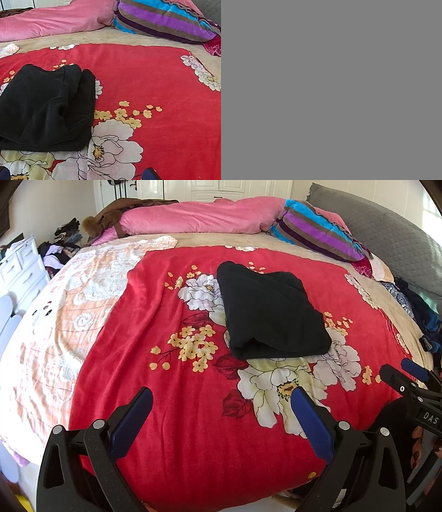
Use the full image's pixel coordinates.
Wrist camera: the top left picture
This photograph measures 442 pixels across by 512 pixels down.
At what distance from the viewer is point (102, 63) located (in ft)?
1.668

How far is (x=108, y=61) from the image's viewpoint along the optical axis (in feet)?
1.708

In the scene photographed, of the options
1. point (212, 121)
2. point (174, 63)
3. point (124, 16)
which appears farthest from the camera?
point (124, 16)

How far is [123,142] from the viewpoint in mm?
261

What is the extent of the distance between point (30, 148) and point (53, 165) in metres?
0.053

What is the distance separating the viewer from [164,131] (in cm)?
28.8

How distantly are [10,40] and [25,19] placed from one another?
0.164 meters

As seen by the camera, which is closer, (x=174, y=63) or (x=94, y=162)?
(x=94, y=162)

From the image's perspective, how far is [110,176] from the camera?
20.5 centimetres

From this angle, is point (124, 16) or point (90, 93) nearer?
point (90, 93)

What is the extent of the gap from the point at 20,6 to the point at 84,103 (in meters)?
2.721

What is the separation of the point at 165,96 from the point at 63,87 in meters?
0.235

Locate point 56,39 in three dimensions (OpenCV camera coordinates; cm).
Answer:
(-26.3, -27.0, 79.0)

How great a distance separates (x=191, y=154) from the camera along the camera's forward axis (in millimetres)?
239

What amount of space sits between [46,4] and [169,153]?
108.44 inches

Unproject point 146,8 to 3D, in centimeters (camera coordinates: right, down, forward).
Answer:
(18.6, -39.1, 70.7)

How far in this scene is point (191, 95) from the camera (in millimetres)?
390

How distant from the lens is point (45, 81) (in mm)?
313

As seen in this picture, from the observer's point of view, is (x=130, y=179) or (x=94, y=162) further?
(x=94, y=162)

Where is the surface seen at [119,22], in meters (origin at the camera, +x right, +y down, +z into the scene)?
(0.067, -0.384, 0.873)

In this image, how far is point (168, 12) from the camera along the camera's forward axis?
702mm

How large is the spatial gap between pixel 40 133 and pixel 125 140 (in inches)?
5.54

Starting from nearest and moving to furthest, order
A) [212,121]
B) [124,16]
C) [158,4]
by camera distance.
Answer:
1. [212,121]
2. [158,4]
3. [124,16]
